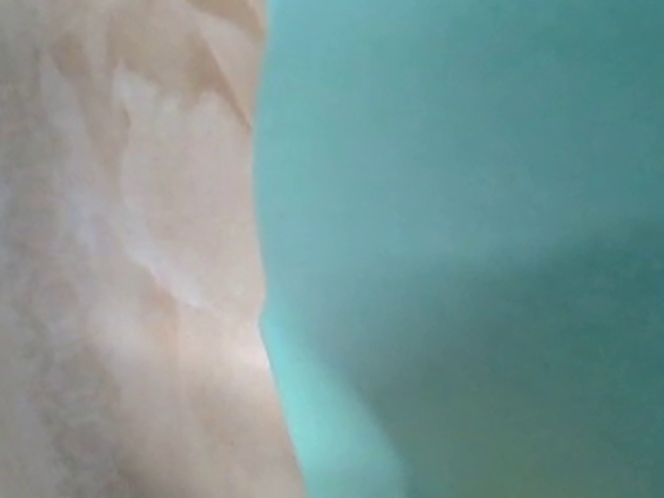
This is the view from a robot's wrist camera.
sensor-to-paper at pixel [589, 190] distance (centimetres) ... 6.8
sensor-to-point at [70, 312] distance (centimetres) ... 14.7
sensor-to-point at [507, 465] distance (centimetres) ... 8.2
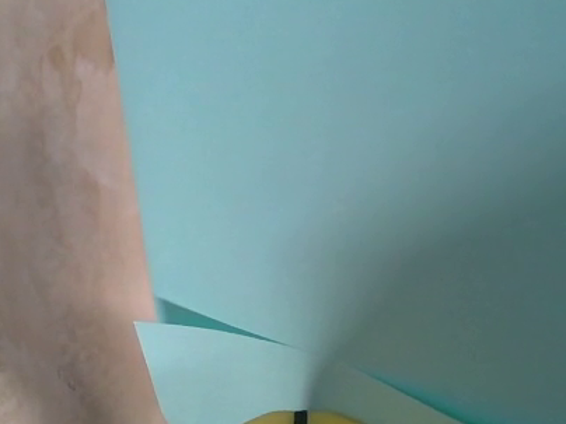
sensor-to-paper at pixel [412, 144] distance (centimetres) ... 7.3
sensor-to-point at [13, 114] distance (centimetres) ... 18.2
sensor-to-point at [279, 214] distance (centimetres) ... 9.3
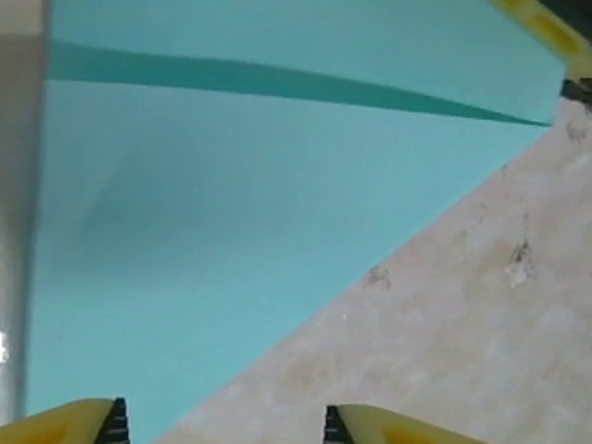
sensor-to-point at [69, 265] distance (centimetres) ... 13.6
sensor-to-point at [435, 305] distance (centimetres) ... 21.0
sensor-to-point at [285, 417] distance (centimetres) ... 18.2
